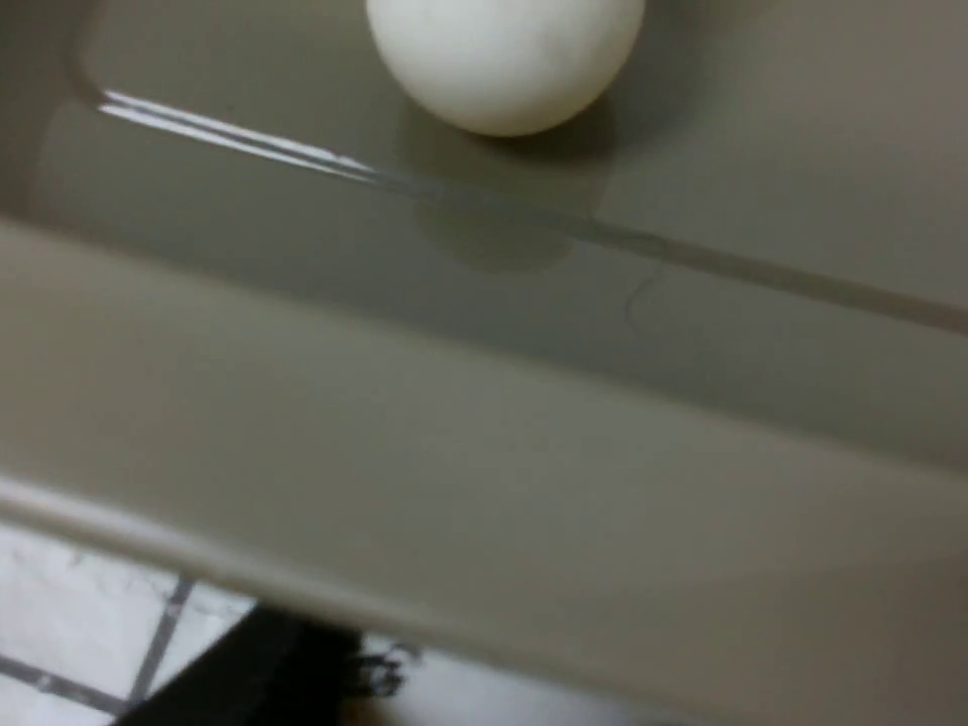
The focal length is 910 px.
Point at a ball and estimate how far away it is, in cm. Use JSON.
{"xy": [502, 64], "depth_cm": 12.0}
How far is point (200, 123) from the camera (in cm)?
14.9
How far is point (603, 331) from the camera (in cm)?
13.8
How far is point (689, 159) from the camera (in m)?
0.15
